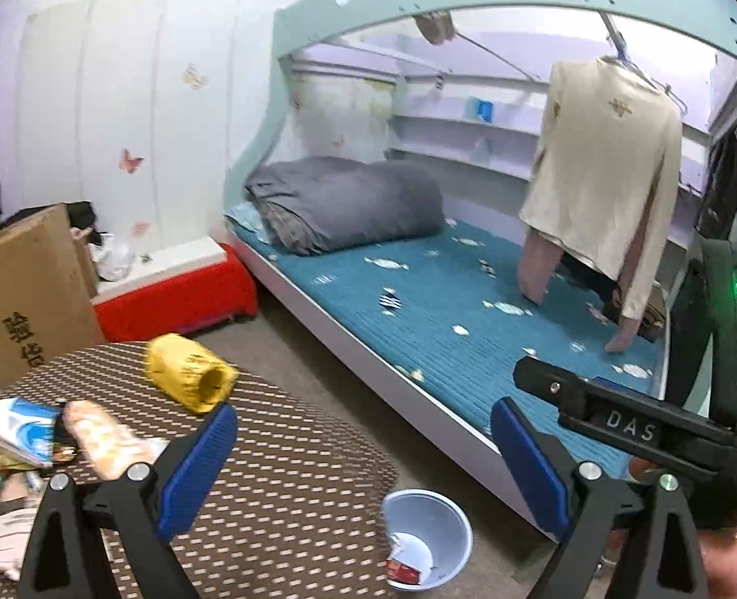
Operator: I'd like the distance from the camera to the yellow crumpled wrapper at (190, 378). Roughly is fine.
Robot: 26 cm
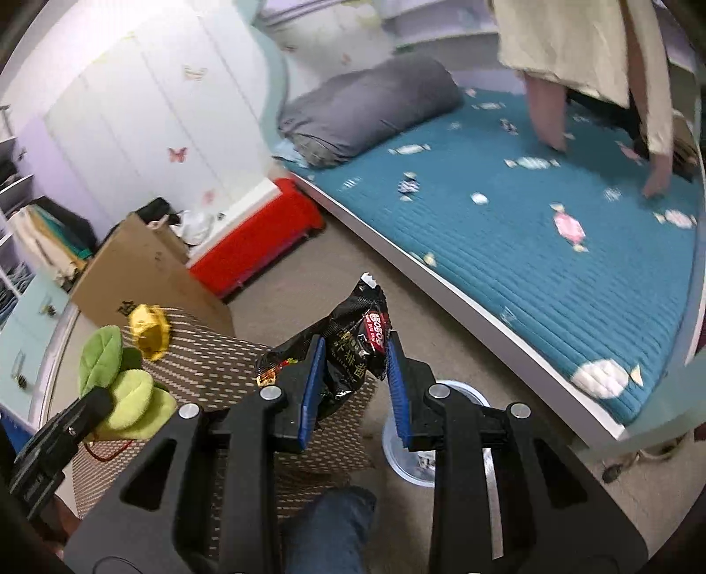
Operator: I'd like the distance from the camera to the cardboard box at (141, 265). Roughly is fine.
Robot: 87 cm
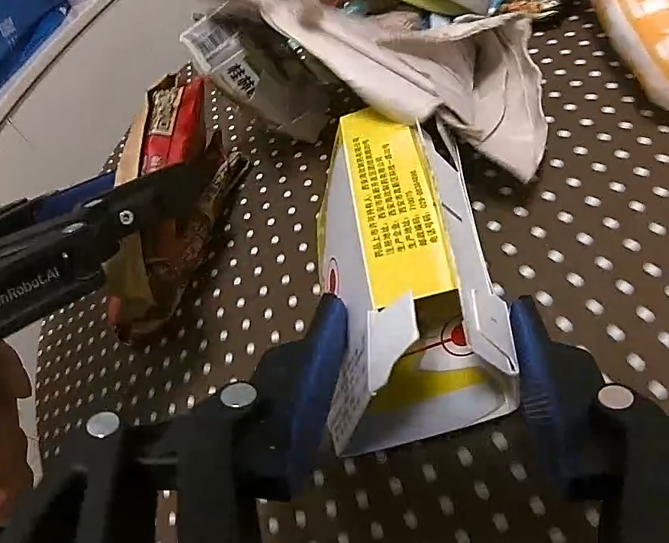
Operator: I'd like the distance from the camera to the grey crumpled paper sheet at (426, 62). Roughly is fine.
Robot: 17 cm
